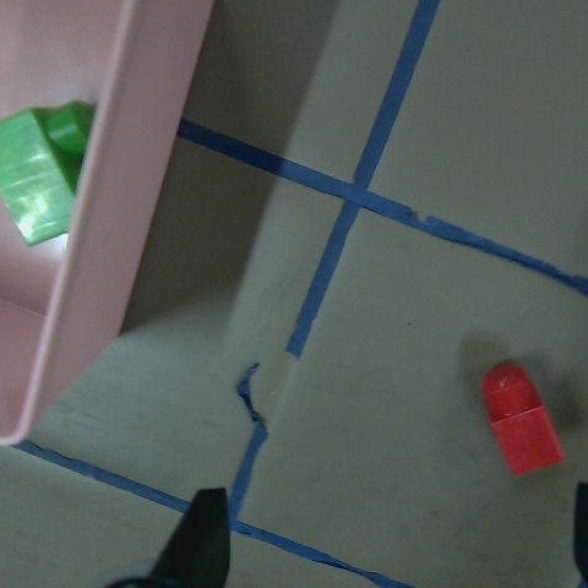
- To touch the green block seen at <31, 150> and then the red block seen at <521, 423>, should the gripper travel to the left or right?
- Right
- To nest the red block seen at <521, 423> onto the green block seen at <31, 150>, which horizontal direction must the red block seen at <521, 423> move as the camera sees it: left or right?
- Left
